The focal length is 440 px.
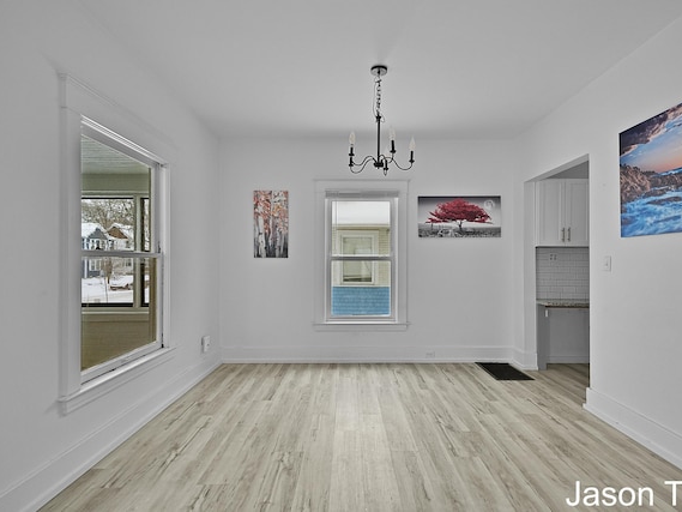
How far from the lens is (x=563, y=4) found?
2520 mm

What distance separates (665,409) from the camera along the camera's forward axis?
2748 mm

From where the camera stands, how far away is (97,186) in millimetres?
2893

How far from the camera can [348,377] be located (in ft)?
15.4

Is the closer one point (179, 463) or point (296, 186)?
point (179, 463)

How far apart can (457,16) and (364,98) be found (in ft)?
4.75

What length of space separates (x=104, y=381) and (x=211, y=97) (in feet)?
8.50

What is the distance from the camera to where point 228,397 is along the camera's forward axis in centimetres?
404

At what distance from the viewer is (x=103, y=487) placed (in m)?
2.46

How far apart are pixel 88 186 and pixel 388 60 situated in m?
2.23

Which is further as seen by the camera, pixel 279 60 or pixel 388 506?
pixel 279 60

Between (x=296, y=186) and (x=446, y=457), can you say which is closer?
(x=446, y=457)

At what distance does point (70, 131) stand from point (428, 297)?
4.05m

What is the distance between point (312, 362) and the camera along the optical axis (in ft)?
17.6

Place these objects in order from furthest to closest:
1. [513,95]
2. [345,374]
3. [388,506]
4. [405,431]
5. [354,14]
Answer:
[345,374] > [513,95] > [405,431] > [354,14] > [388,506]

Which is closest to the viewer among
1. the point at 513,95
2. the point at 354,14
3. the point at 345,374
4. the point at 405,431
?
the point at 354,14

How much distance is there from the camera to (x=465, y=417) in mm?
3453

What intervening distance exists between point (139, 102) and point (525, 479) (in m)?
3.61

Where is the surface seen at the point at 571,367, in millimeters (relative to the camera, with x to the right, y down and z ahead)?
(2711, 1313, 5094)

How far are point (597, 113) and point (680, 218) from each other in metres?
1.31

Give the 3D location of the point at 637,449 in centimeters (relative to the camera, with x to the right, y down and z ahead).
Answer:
(197, 128, 285)

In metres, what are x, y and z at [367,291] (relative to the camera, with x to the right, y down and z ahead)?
(0.33, 0.45, 5.48)

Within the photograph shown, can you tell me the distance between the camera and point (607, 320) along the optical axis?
341 cm
